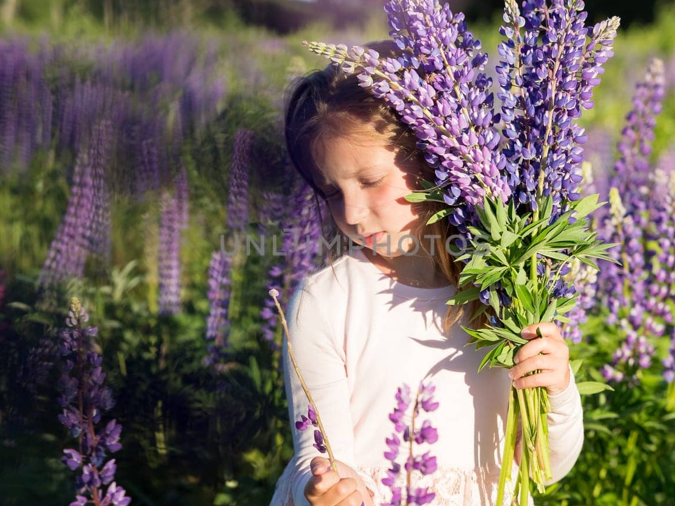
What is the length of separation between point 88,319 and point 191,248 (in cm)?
59

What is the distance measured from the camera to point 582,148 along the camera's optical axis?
1536 millimetres

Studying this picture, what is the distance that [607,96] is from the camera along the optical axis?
841 centimetres

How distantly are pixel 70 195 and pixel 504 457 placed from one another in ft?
4.70

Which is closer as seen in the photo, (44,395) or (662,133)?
(44,395)

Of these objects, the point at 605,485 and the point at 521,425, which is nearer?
the point at 521,425

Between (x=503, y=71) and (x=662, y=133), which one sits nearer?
(x=503, y=71)

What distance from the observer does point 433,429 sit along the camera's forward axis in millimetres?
1339

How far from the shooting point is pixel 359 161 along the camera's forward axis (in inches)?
67.0

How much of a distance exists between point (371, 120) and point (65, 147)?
1.03 metres

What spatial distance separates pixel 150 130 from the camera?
245cm

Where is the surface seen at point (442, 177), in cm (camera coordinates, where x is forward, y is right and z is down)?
(151, 19, -14)

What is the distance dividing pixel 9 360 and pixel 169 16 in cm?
116

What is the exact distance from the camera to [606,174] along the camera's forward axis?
174 inches

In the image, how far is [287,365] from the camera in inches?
72.4

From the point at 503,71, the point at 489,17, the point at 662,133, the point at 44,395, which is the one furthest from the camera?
the point at 489,17

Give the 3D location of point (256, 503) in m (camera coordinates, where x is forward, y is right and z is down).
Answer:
(2.39, -0.24, 0.73)

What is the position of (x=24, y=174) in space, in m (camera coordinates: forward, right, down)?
(2.34, -0.89, -0.23)

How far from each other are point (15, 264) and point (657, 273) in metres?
1.83

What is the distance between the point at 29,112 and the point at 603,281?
180 centimetres

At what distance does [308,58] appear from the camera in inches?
109

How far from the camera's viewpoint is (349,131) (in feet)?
5.63

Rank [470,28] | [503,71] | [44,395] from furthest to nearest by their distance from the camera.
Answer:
[470,28]
[44,395]
[503,71]
